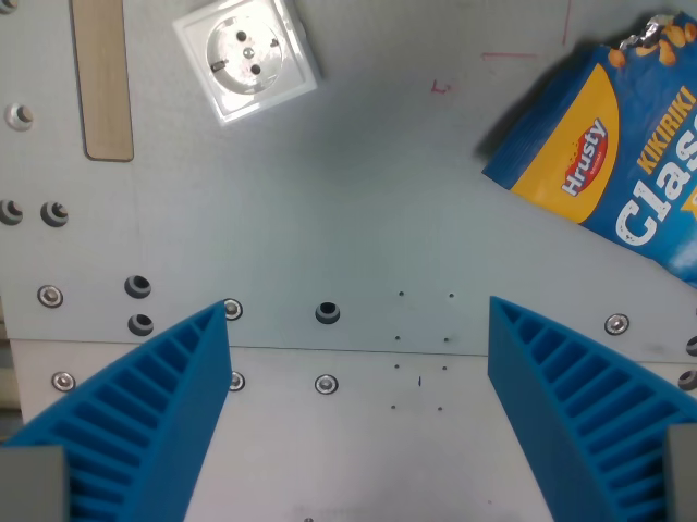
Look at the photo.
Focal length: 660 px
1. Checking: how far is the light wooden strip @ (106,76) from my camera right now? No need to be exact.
51 cm
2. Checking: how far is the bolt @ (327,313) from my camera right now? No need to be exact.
62 cm
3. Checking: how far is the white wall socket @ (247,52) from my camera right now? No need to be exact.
47 cm
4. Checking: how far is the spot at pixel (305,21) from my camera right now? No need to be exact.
50 cm
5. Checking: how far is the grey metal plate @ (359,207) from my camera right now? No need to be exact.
57 cm
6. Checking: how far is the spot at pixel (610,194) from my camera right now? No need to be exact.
53 cm
